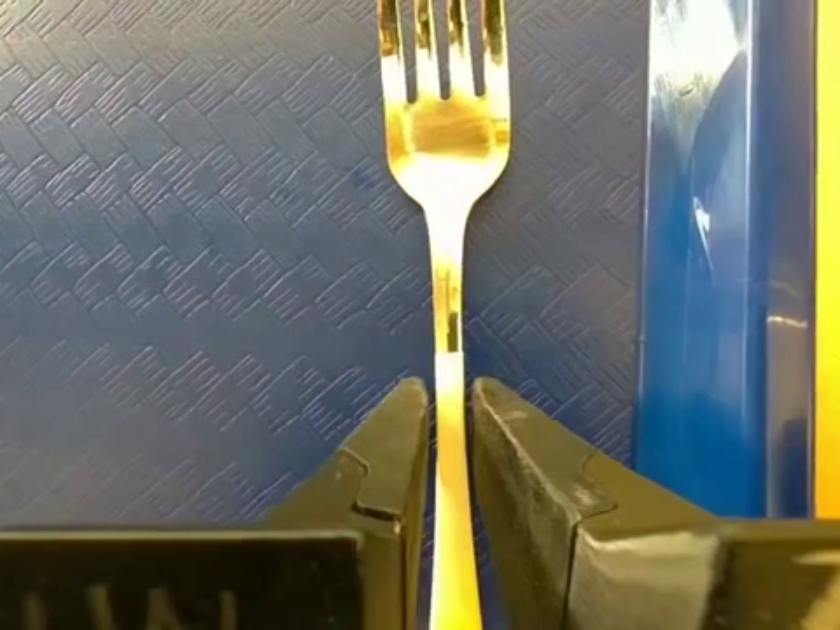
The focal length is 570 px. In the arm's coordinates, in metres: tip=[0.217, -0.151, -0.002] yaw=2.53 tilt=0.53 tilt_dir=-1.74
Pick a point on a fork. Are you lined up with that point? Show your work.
Fork: at (447, 130)
Where the gripper would land: (465, 411)
Gap right in the picture ≈ -0.004 m
Gap up in the picture ≈ 0.060 m
Picture right, in the arm's axes = (cos(yaw), sin(yaw)) = (cos(2.53), sin(2.53)) = (-0.819, 0.574)
Picture up, in the arm's axes = (-sin(yaw), cos(yaw)) = (-0.574, -0.819)
Move = gap right × picture right + gap up × picture up = -0.004 × (-0.819, 0.574) + 0.060 × (-0.574, -0.819) = (-0.031, -0.051) m
Target = tip + move = (0.217, -0.151) + (-0.031, -0.051) = (0.186, -0.202) m
Length of the move = √((-0.031)² + (-0.051)²) = 0.060 m
Lined up (within 0.02 m)? 0.060 ≥ 0.02, so no
